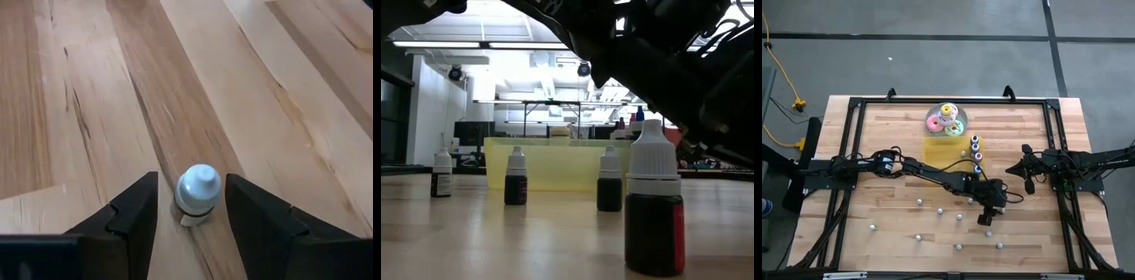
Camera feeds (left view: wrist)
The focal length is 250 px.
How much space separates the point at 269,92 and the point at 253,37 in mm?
54

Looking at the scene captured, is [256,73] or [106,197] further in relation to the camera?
[256,73]

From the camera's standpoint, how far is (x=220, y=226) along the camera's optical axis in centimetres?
12.6

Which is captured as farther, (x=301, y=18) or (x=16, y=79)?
(x=301, y=18)

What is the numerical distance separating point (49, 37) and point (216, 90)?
0.13 metres

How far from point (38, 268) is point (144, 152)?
0.351ft

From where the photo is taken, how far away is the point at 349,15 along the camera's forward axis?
0.741 feet

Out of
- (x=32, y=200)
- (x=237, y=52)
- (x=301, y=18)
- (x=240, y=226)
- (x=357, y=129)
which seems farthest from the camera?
(x=301, y=18)

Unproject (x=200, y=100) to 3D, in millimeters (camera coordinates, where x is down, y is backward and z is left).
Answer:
(-25, -163, -8)

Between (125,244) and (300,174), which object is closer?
(125,244)

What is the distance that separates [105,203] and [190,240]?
46 mm

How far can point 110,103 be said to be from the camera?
155 mm

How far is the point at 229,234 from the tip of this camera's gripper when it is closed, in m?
0.04

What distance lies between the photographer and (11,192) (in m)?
0.12

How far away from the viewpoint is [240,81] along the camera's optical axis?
0.17m

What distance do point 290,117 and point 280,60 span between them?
0.05 metres

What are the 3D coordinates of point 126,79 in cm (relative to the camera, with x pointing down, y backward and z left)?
(-4.0, -16.6, 4.0)

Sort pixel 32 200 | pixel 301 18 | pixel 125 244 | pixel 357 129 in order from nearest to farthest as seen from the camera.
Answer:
pixel 125 244 < pixel 32 200 < pixel 357 129 < pixel 301 18

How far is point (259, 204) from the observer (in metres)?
0.08

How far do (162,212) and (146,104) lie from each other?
6.8 cm

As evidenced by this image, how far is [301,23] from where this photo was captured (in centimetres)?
21.4

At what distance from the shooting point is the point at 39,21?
0.18 m

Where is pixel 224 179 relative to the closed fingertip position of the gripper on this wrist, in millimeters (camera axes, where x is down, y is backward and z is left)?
(1, -29, -16)

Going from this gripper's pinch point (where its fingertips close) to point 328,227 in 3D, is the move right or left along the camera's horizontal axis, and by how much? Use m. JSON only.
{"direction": "right", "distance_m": 0.032}

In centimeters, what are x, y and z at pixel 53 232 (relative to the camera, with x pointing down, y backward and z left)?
(4.4, -11.6, 6.3)

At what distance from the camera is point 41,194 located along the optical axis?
0.405ft

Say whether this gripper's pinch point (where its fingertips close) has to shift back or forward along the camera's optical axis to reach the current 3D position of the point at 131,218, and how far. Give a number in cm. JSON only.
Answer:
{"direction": "back", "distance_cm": 4.5}
